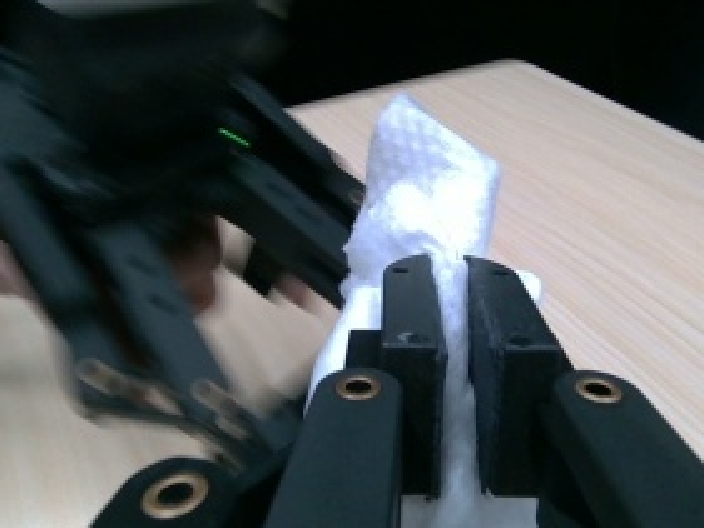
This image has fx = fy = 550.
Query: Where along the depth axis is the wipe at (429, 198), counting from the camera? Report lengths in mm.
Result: 117 millimetres
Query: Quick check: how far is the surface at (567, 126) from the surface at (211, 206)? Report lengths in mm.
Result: 466 millimetres
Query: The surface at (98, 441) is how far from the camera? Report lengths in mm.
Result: 261 millimetres
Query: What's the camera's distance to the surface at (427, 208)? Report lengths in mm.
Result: 115 millimetres
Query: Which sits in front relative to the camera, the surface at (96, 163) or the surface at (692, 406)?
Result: the surface at (96, 163)
